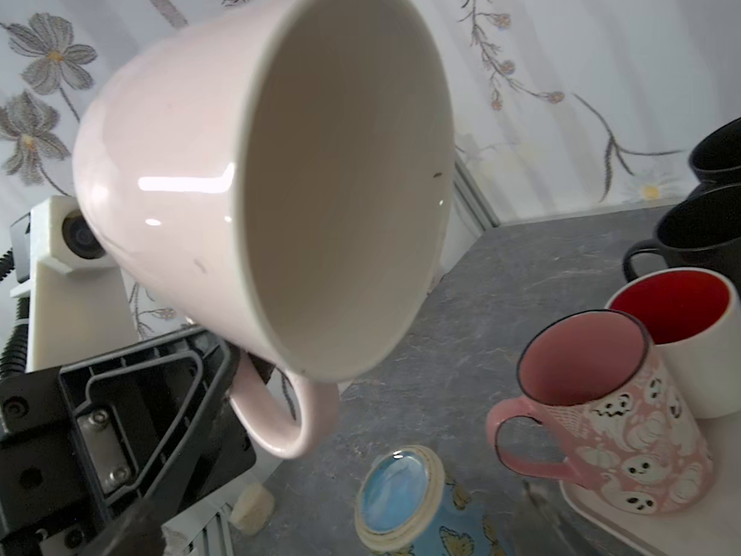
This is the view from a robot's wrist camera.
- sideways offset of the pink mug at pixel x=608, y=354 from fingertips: Right: 20.6cm.
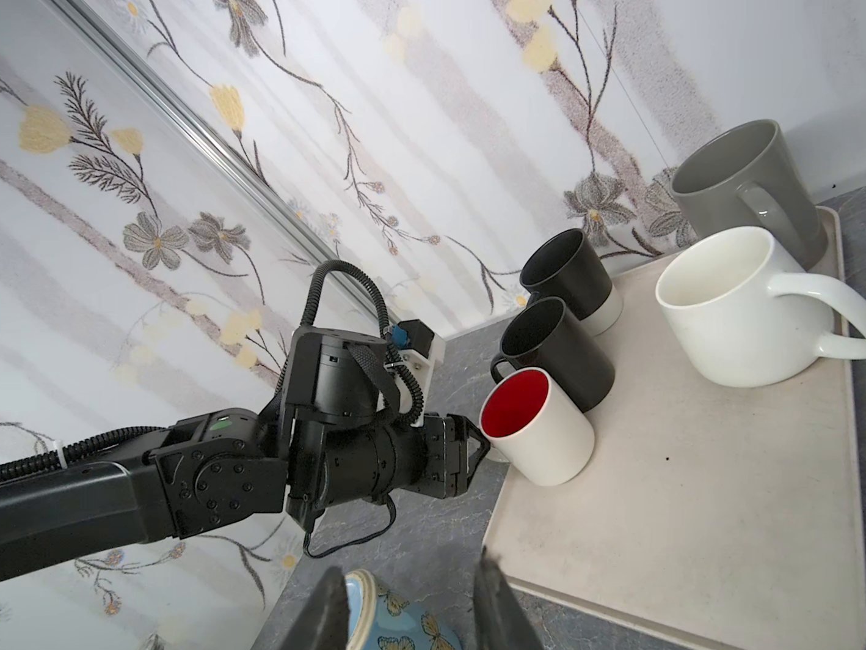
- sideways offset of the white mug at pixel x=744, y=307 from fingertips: Right: 23.5cm.
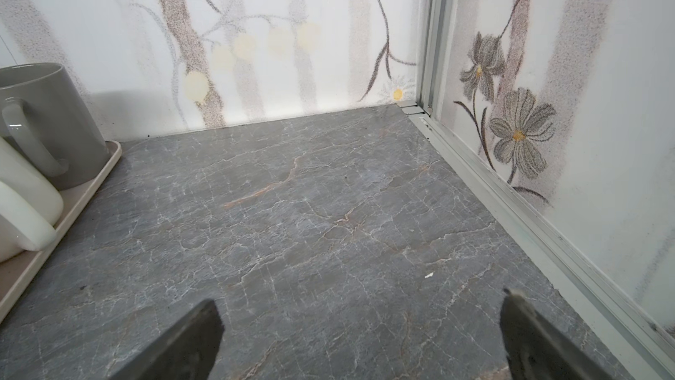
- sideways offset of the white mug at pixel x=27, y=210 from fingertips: Left: 25.4cm.
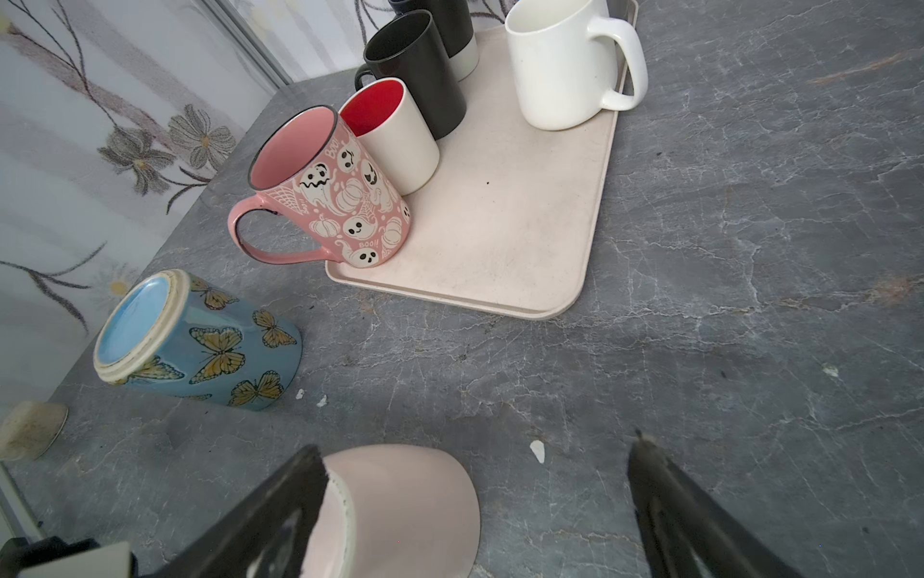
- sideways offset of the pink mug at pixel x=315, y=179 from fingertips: Left: 11.5cm.
